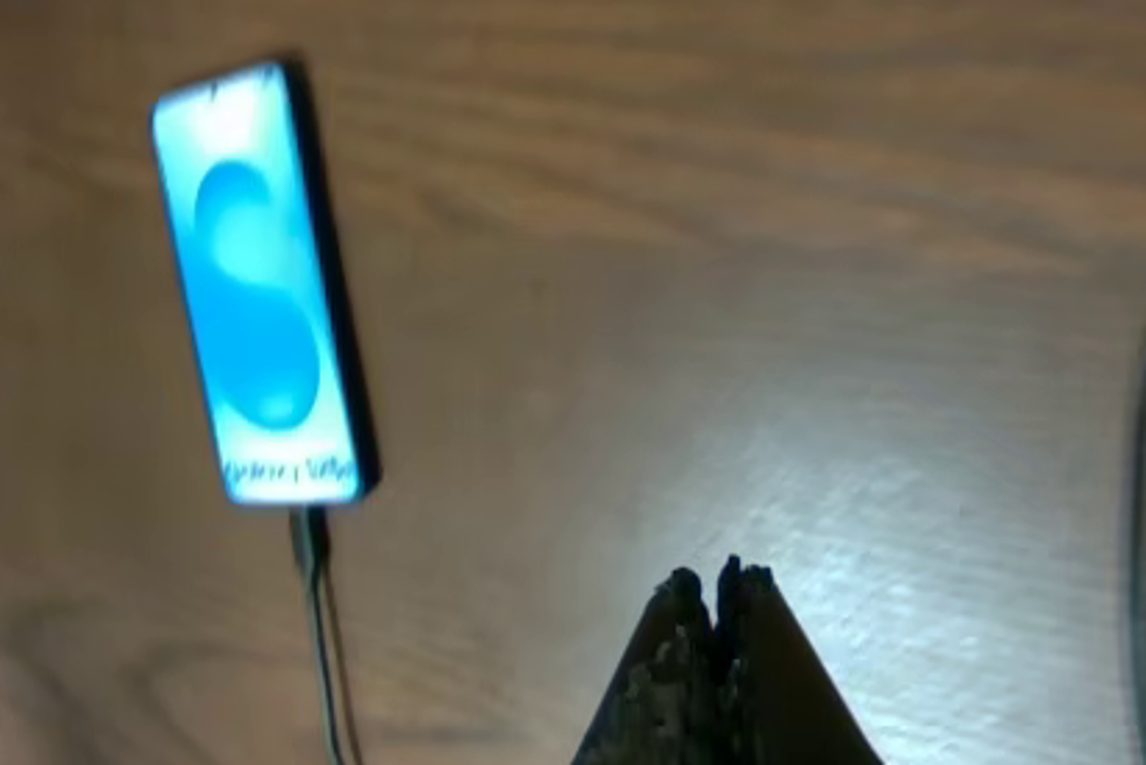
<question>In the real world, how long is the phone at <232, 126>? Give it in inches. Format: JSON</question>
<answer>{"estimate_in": 6.2}</answer>
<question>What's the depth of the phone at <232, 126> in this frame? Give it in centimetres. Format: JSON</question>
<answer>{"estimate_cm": 31.8}</answer>
